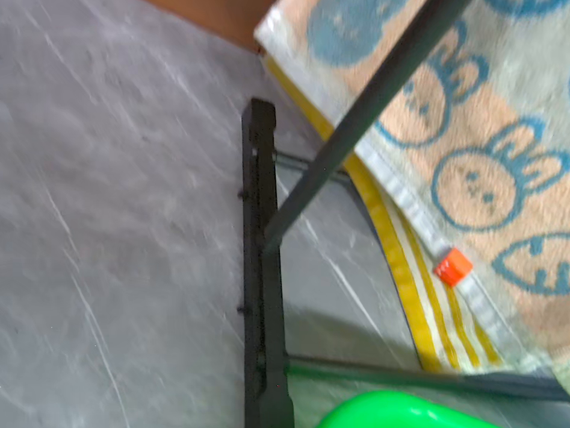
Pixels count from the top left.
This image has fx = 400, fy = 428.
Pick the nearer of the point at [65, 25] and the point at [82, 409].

point at [82, 409]

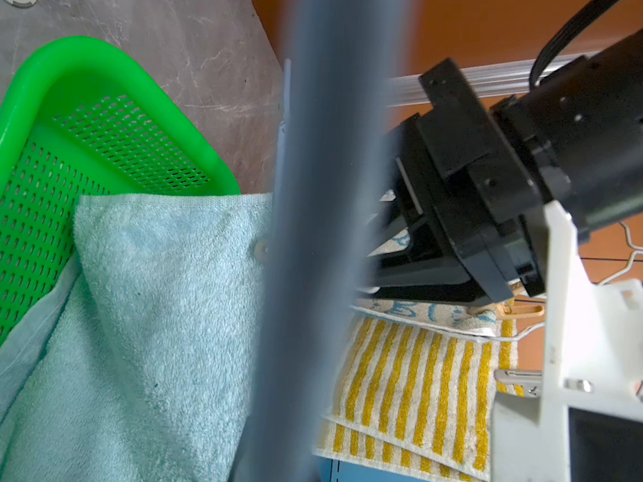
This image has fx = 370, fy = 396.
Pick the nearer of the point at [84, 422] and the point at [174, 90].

point at [84, 422]

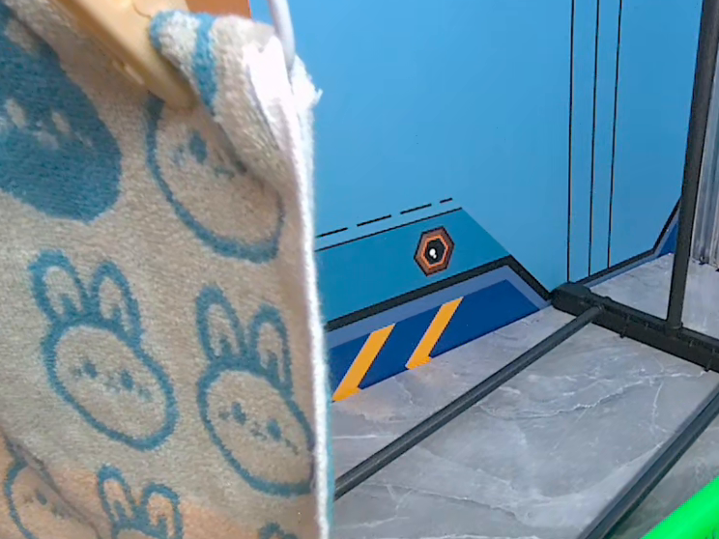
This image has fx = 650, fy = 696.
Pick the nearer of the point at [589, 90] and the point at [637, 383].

point at [637, 383]

